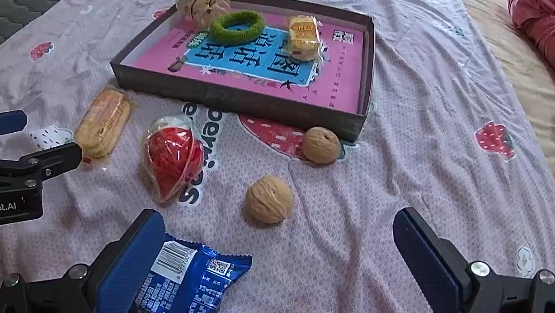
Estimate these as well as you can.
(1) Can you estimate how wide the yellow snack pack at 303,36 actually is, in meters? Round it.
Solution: Around 0.04 m.
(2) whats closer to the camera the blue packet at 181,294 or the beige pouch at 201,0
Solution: The blue packet.
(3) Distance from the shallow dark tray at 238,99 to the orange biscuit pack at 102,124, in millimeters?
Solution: Around 137 mm.
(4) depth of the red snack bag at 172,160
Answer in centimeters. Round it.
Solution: Around 19 cm.
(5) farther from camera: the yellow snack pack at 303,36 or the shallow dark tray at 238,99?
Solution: The yellow snack pack.
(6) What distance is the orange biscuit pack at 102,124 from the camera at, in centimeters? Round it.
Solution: Around 22 cm.
